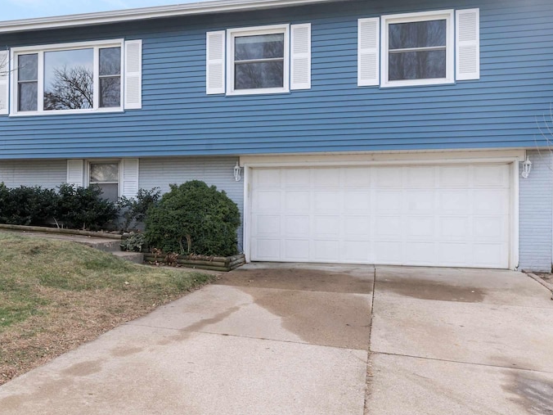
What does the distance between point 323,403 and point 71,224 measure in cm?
855

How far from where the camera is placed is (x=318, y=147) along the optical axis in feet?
33.1

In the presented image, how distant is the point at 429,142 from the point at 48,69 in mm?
8449

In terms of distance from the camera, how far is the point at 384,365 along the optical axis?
442cm

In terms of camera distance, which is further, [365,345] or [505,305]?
[505,305]

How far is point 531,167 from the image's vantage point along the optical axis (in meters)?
9.98

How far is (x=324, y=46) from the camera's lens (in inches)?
400

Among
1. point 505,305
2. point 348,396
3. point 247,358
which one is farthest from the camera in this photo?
point 505,305

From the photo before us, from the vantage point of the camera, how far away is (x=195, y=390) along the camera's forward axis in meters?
3.70

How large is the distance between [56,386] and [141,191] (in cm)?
757

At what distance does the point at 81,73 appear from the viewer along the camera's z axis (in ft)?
36.2

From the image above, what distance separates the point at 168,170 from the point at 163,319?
6.01m

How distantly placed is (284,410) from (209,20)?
29.3 feet

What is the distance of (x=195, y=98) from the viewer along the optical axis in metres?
10.5

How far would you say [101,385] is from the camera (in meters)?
3.69

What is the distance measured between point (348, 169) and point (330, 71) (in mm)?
2023

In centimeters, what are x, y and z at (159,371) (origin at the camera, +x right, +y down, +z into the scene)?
(-97, 135, 404)

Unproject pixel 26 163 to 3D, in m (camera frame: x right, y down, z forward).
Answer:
(-6.07, -1.08, 11.65)

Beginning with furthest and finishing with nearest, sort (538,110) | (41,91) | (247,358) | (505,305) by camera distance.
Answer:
1. (41,91)
2. (538,110)
3. (505,305)
4. (247,358)

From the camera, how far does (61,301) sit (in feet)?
19.3

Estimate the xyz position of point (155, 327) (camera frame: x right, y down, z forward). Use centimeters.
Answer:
(-132, 130, 534)

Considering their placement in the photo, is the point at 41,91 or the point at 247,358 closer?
the point at 247,358

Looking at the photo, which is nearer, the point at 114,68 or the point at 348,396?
the point at 348,396
